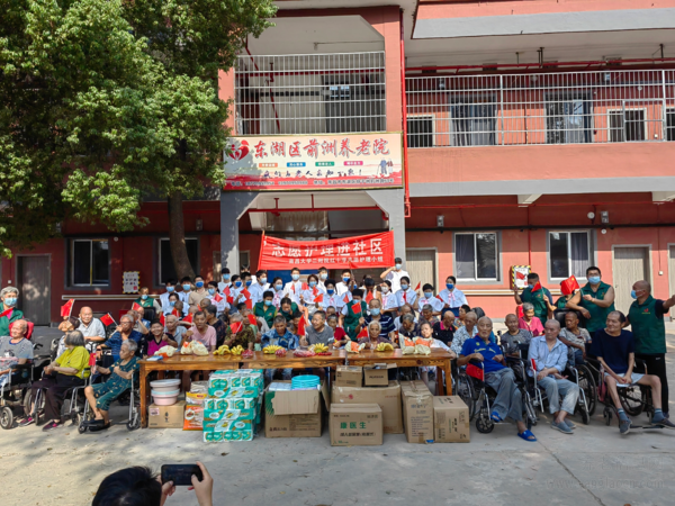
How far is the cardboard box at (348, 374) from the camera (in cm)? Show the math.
Edges: (335, 376), (362, 376)
Real size ≈ 35.6 cm
Apparent size = 362 - 335 = 27 px
Focal length ≈ 480 px
Depth = focal length * real size / apparent size = 480 * 35.6 / 27 = 632.9 cm
